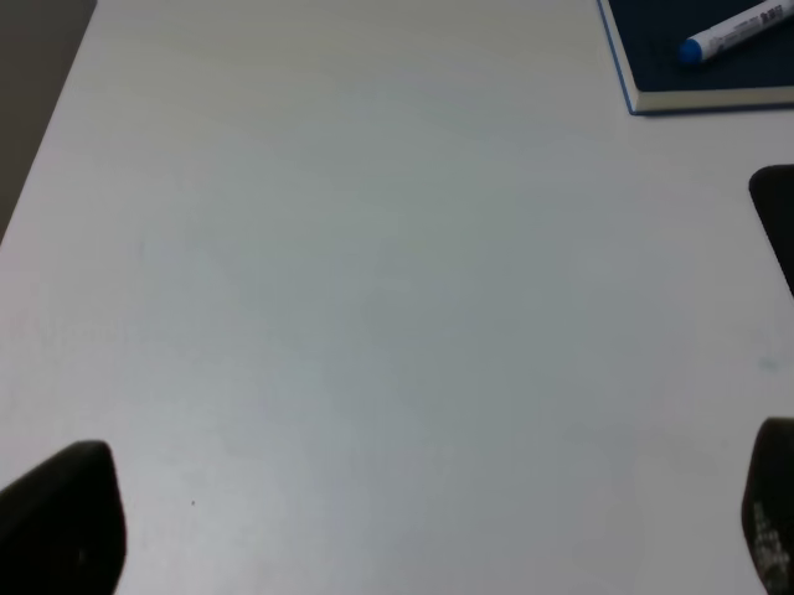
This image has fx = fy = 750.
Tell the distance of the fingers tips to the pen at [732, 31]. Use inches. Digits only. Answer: 17.2
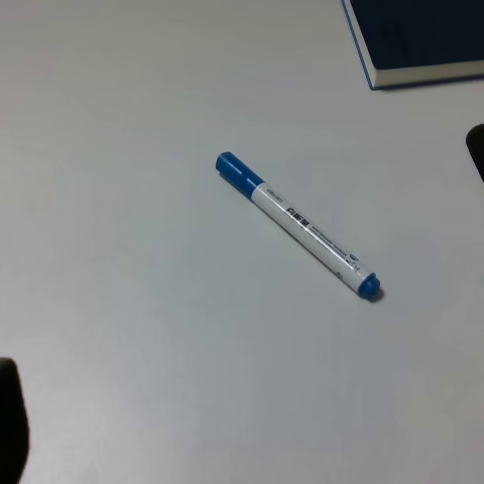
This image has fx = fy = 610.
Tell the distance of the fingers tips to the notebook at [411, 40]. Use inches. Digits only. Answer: 16.4
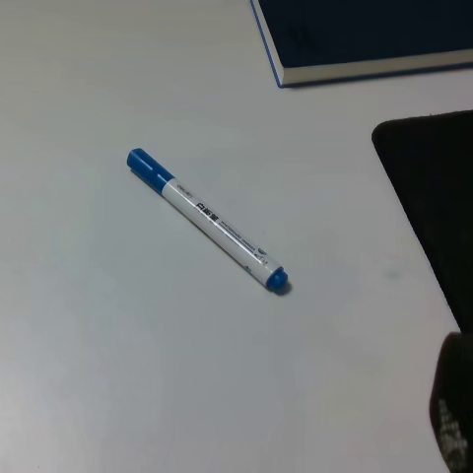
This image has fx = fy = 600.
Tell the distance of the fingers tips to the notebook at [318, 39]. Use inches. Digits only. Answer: 16.4
